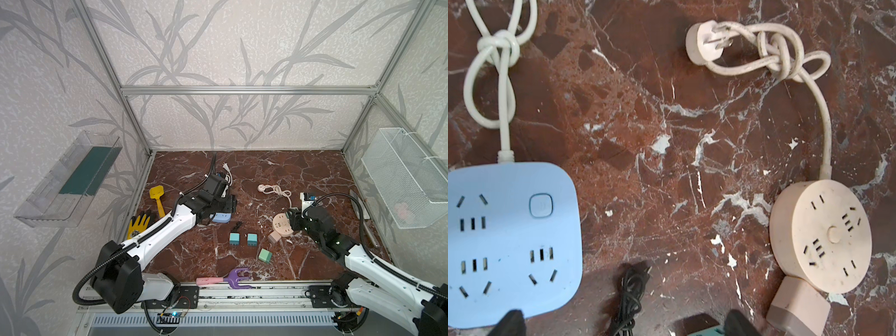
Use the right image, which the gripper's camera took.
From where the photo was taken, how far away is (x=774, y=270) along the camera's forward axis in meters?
0.309

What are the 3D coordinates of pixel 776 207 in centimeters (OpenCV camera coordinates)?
(10.1, 3.7, 31.1)

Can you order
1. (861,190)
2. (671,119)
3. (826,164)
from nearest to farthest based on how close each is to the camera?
(671,119)
(826,164)
(861,190)

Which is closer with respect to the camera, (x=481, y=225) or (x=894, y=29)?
(x=481, y=225)

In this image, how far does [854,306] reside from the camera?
34.6 cm

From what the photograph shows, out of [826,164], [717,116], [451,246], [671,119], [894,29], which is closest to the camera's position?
[451,246]

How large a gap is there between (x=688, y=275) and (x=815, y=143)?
20.6 cm

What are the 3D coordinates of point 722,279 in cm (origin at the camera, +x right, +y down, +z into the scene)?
(4.4, 9.7, 28.2)

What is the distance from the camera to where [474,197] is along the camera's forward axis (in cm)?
17.5

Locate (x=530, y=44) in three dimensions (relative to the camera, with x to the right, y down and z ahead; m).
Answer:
(-0.123, -0.100, 0.233)

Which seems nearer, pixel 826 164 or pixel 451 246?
pixel 451 246

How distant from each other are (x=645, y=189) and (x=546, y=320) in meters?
0.127

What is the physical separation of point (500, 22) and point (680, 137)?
18.6 centimetres

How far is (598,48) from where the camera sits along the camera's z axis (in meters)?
0.260

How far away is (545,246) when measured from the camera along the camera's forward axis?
190 mm

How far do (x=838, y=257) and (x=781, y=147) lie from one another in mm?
113

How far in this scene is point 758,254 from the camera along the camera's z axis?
0.995ft

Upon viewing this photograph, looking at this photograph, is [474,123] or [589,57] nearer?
[474,123]

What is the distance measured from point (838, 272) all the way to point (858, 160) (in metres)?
0.143

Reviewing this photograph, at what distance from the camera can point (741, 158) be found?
0.310m

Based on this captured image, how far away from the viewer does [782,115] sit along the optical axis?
1.126ft

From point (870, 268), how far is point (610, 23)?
0.375 metres

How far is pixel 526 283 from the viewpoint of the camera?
0.598 ft
